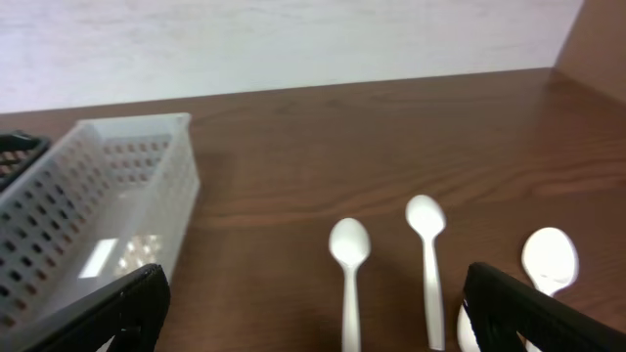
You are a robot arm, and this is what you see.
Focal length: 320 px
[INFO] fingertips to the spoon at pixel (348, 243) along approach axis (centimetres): 17.5
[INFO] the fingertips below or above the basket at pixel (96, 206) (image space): below
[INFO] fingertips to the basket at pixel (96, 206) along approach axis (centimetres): 22.6
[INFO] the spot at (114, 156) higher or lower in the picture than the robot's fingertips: higher
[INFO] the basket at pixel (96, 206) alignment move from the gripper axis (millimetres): left 236, down 104
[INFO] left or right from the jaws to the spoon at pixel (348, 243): right
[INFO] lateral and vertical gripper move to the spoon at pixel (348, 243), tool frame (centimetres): right 3.5, down 11.4
